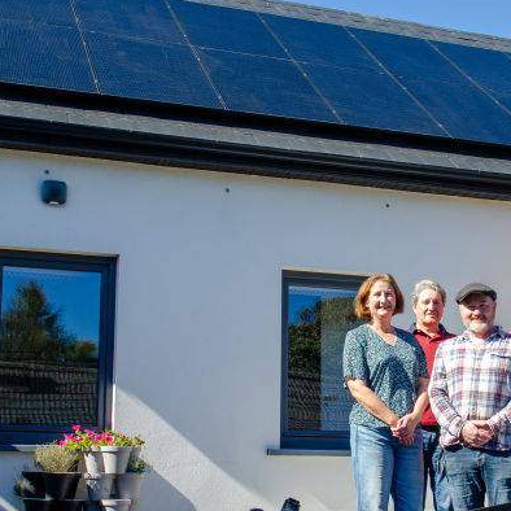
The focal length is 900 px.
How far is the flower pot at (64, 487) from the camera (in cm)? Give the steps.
Edges: (42, 475), (81, 475)
Actual size ≈ 26.4 cm
Apparent size = 81 - 42 = 39 px
Distance = focal length · actual size / apparent size = 900 · 26.4 / 39 = 609.2 cm
